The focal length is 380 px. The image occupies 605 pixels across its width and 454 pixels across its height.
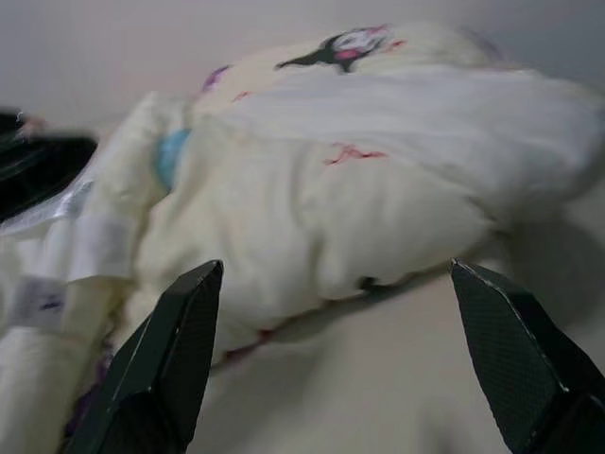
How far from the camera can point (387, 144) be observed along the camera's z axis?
0.326 m

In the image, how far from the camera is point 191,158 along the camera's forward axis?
418 mm

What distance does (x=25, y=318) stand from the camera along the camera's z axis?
0.288m

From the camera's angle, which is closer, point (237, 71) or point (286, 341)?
point (286, 341)

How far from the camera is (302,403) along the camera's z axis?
0.896 feet

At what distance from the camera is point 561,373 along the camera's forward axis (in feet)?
0.221

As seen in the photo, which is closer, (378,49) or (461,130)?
(461,130)

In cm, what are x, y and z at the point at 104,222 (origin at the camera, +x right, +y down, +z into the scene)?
(-18.2, -0.2, 35.7)

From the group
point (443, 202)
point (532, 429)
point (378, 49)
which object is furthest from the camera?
point (378, 49)

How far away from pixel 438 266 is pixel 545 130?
0.496 feet

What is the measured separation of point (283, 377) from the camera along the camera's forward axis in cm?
29.3

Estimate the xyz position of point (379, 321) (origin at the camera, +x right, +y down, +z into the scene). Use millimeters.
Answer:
(62, 76, 306)

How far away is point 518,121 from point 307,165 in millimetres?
188

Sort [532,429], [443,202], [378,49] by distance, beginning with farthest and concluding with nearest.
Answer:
[378,49], [443,202], [532,429]

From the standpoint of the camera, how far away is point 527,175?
317 mm

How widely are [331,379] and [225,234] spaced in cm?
13.6

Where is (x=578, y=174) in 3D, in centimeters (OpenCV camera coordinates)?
(24.6, -4.5, 34.2)

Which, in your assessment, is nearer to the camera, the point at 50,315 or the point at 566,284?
the point at 50,315

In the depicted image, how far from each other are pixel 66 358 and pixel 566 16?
0.985m

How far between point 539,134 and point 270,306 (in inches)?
10.57

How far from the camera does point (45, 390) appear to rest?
28.6 centimetres

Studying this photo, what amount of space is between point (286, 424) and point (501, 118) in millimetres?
303

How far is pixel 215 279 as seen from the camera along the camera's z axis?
105 millimetres
